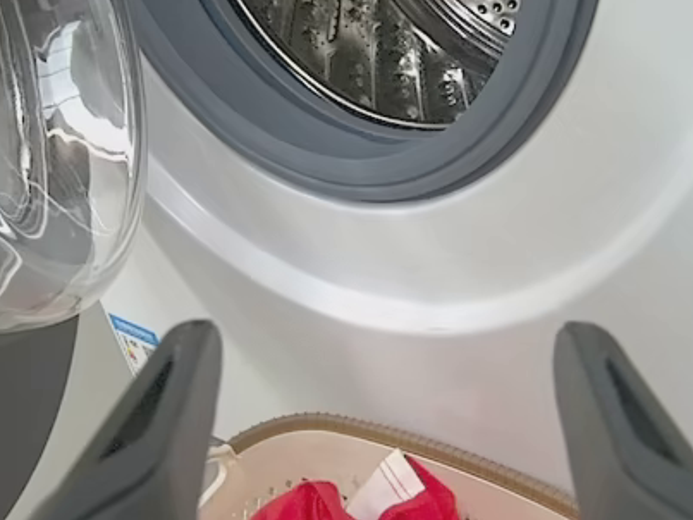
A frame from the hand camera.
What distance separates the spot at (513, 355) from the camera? Somewhere near 18.6 in.
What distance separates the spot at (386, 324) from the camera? Somewhere near 20.9 in.
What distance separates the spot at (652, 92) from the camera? Somewhere near 14.3 in.
